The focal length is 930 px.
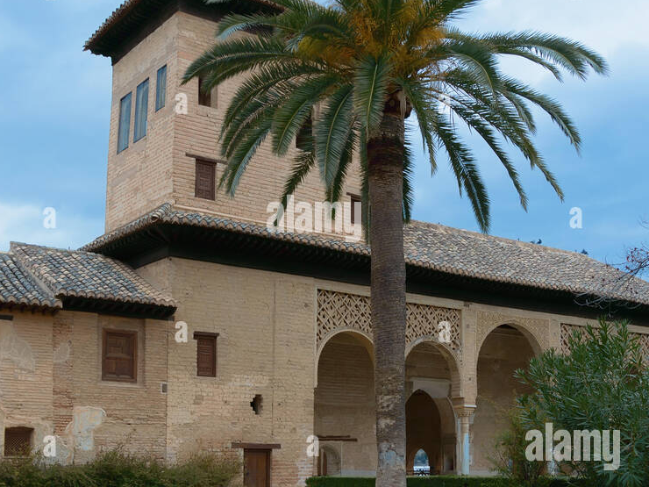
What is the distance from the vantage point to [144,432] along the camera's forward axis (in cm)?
2000

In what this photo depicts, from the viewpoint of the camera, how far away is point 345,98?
14970mm

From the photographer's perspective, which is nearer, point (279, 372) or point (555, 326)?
point (279, 372)

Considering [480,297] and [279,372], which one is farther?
[480,297]

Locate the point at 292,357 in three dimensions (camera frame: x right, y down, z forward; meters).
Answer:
(-0.78, 2.77, 22.46)

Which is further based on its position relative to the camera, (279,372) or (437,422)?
(437,422)

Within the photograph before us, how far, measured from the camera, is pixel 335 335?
26.3 meters

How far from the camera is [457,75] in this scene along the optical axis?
15.7 m

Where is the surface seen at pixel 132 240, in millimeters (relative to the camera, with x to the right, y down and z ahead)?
(-4515, -63, 21814)

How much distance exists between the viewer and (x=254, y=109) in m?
16.8

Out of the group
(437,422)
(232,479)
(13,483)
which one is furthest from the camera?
(437,422)

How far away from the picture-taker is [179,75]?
22348mm

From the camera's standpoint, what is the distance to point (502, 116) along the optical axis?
616 inches

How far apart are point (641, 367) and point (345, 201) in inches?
504

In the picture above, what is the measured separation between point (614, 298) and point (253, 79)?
1608 cm

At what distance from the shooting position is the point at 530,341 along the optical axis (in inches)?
1090

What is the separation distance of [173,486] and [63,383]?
3147 millimetres

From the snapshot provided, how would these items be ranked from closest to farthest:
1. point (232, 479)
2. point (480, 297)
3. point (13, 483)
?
point (13, 483) → point (232, 479) → point (480, 297)

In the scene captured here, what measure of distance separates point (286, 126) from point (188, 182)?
7.65 metres

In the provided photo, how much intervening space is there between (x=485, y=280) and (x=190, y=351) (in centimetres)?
890

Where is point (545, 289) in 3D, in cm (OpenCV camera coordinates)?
(641, 133, 2706)

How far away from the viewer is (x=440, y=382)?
2953 cm

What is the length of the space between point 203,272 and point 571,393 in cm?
1054
